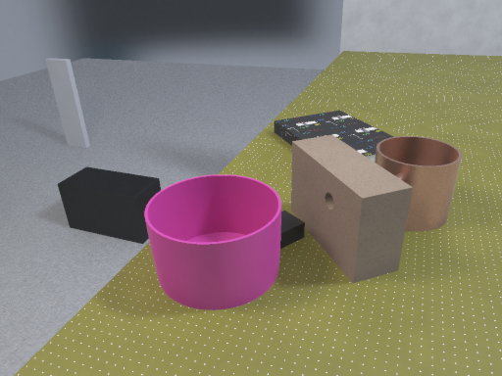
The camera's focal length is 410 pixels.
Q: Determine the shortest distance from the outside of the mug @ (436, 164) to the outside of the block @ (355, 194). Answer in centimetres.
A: 1.1 centimetres
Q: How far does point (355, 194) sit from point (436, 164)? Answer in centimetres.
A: 19.7 centimetres
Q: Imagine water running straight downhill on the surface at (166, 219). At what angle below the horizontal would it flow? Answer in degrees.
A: 88°
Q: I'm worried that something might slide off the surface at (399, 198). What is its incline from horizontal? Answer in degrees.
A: 90°
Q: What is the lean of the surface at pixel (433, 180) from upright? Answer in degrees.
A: 0°
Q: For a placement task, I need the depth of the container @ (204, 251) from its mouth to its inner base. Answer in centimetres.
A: 7.1 centimetres
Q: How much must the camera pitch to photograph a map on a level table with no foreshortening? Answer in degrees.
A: 62°
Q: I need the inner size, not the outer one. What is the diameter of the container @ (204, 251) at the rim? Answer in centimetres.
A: 12.1 centimetres
